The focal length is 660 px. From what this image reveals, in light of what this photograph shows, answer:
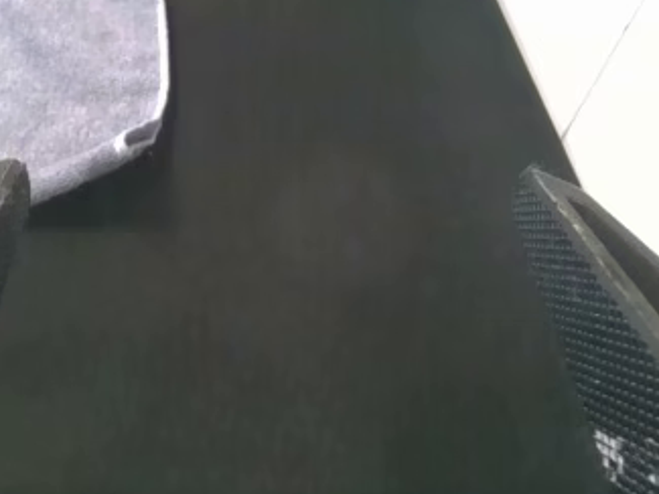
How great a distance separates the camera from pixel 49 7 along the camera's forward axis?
1.523 ft

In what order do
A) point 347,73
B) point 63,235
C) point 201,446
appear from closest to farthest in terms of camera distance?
point 201,446
point 63,235
point 347,73

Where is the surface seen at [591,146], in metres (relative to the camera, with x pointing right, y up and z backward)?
(0.162, 0.064, -0.445)

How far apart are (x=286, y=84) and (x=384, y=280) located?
0.17 meters

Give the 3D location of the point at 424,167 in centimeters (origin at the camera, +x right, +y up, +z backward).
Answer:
(5.8, 5.1, -42.6)

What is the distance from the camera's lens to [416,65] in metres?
0.49

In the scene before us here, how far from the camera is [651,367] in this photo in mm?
93

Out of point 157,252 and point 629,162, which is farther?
point 629,162

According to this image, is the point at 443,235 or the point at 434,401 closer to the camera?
the point at 434,401

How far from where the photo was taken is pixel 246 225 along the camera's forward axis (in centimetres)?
37.6

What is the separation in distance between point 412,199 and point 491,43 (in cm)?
18.5

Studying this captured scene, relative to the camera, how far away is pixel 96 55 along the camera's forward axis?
1.443 feet

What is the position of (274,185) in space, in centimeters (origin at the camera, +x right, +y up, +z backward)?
(-3.4, 3.8, -39.8)

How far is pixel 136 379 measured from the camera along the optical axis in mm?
309

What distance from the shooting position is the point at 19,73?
1.371 feet

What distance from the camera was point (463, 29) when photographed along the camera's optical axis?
1.732 feet

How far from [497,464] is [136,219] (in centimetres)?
22.2

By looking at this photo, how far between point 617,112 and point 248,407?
0.28 metres

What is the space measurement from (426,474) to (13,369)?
198 millimetres

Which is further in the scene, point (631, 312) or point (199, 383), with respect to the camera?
point (199, 383)

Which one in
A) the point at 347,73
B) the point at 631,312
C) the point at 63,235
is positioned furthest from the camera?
the point at 347,73

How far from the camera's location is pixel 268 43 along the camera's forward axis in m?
0.48

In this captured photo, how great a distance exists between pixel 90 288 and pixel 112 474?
0.10m
